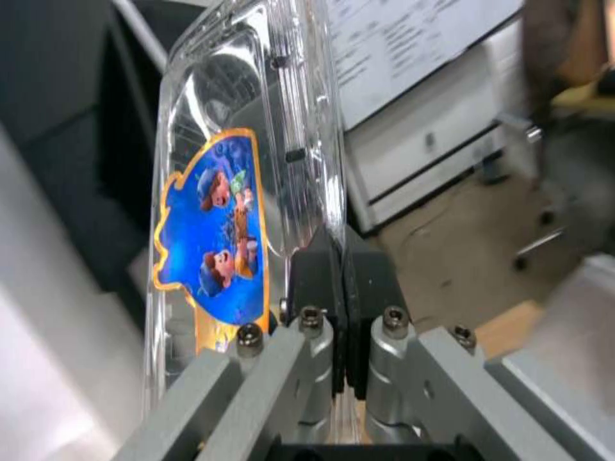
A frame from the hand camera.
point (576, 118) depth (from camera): 1.20 metres
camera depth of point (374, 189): 2.73 metres
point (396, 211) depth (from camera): 2.79 metres
